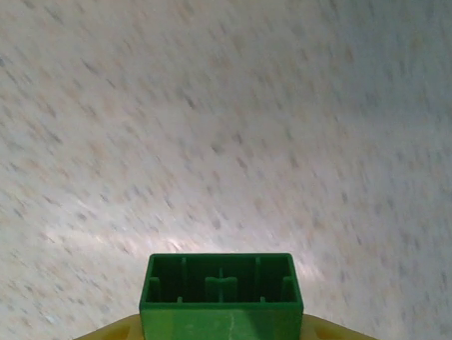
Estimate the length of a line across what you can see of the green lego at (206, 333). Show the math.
Physical size ≈ 3.1 cm
Edges: (144, 333), (299, 333)
Size in pixels = 299 - 144 = 155 px
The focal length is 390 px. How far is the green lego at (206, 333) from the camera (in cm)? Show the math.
Depth = focal length * physical size / size in pixels = 390 * 3.1 / 155 = 7.8 cm
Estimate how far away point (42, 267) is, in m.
0.191
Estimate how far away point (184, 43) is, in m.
0.150
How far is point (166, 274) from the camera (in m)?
0.091
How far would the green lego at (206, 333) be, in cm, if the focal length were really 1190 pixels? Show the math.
Depth = focal length * physical size / size in pixels = 1190 * 3.1 / 155 = 23.8 cm
